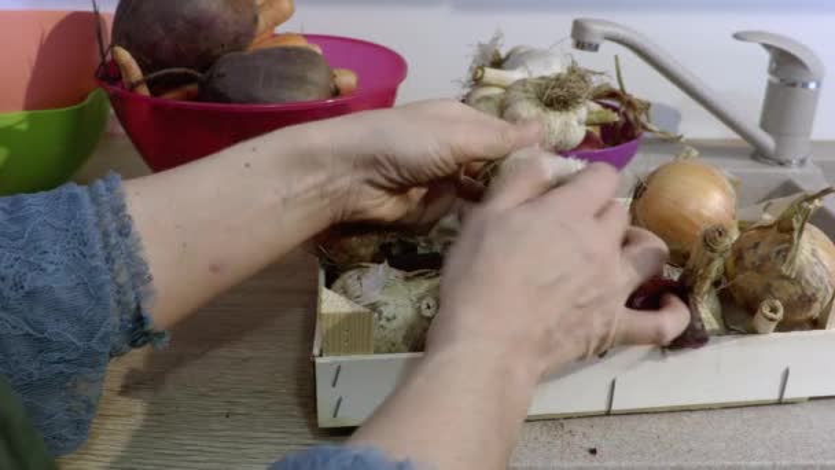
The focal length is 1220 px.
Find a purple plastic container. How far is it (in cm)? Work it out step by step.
Pixel: (245, 122)
Endpoints: (129, 133), (407, 70)
Span in pixels = √((407 - 129)² + (133 - 70)²) = 285 px
Real span ≈ 22.9 cm
Depth = focal length × real span / span in pixels = 1220 × 22.9 / 285 = 98.0 cm
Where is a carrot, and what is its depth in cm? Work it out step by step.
Pixel: (129, 70)
Endpoints: (114, 46), (144, 95)
Span in pixels = √((144 - 114)² + (95 - 46)²) = 57 px
Real span ≈ 4.6 cm
Depth = focal length × real span / span in pixels = 1220 × 4.6 / 57 = 98.5 cm
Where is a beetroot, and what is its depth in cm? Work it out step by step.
Pixel: (268, 77)
Endpoints: (202, 81), (333, 73)
Span in pixels = √((333 - 202)² + (81 - 73)²) = 131 px
Real span ≈ 10.3 cm
Depth = focal length × real span / span in pixels = 1220 × 10.3 / 131 = 95.9 cm
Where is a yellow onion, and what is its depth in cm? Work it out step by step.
Pixel: (684, 204)
Endpoints: (632, 221), (732, 186)
Span in pixels = √((732 - 632)² + (221 - 186)²) = 106 px
Real span ≈ 8.1 cm
Depth = focal length × real span / span in pixels = 1220 × 8.1 / 106 = 93.2 cm
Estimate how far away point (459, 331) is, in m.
0.736
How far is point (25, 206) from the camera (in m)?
0.788
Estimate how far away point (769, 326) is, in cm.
84.6
